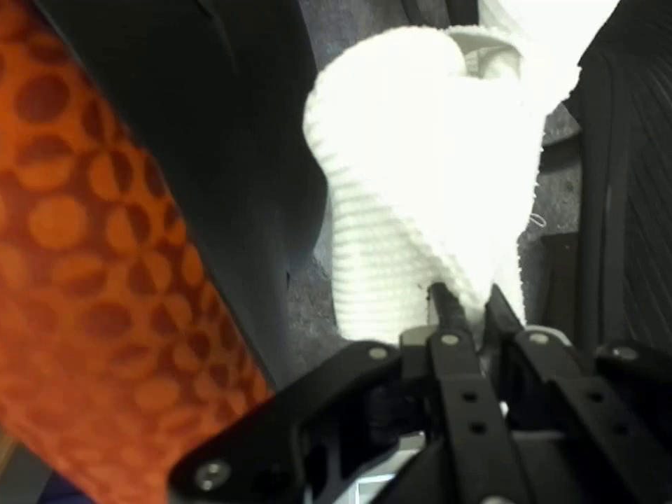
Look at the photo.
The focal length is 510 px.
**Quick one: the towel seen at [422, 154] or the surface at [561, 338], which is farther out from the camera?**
towel seen at [422, 154]

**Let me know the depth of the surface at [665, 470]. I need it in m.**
0.074

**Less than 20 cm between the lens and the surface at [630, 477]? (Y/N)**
Y

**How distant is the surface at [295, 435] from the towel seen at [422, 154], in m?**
0.101

